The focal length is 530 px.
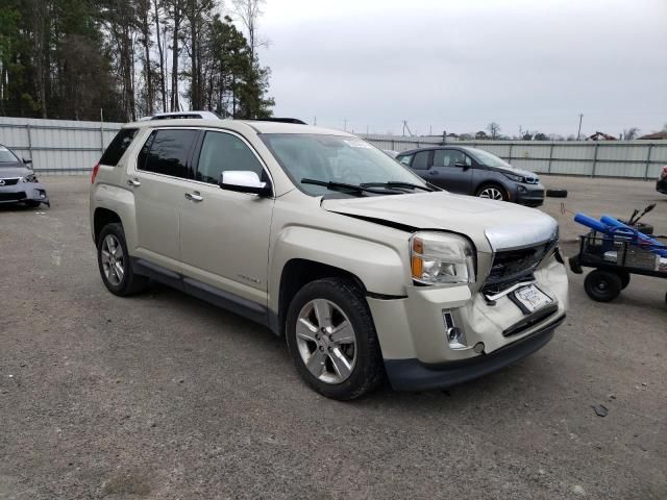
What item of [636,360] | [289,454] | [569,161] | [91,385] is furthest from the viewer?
[569,161]

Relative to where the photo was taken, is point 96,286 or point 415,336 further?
point 96,286

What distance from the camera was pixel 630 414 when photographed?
10.9 ft

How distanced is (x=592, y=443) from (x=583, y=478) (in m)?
0.40

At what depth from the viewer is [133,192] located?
199 inches

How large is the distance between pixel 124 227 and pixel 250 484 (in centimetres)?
339

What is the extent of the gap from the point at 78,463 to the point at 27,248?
249 inches

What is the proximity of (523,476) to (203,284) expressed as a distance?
273 cm

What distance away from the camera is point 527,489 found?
8.36ft

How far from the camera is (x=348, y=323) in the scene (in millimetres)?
3191

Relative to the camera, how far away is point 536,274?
11.8 feet

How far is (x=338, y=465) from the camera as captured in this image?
270 cm

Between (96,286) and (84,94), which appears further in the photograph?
(84,94)

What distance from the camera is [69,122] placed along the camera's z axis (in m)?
23.9

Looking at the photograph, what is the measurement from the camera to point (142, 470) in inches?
103

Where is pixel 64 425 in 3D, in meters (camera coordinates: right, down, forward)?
(-1.54, 1.00, 3.01)

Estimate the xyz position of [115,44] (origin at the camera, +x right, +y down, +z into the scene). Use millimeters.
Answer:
(-14962, -14105, 36125)

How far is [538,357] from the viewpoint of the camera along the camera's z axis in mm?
4160

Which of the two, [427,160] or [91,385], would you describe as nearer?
[91,385]

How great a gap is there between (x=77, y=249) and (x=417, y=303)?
21.9ft

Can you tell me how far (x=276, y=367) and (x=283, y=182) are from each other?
4.42 ft

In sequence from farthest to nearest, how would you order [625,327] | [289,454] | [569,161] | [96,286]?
[569,161]
[96,286]
[625,327]
[289,454]

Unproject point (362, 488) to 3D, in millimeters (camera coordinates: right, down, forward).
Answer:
(137, 1137, 2518)
